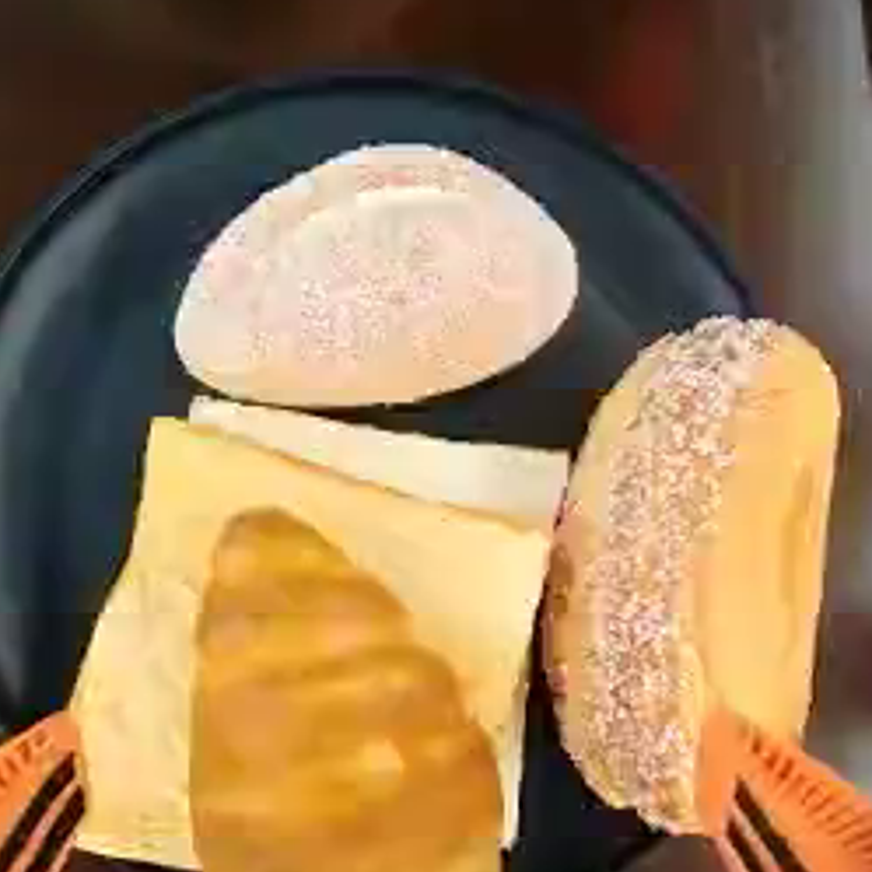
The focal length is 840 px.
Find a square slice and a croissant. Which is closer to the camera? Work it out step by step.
Square slice: pixel (131, 625), depth ≈ 20.7 cm
Croissant: pixel (351, 870), depth ≈ 16.5 cm
Compare the depths: 16.5 < 20.7
Answer: croissant
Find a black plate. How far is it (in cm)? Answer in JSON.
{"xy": [47, 330], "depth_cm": 24.2}
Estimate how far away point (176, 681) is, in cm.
20.4
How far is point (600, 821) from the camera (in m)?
0.243
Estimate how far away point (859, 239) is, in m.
0.283
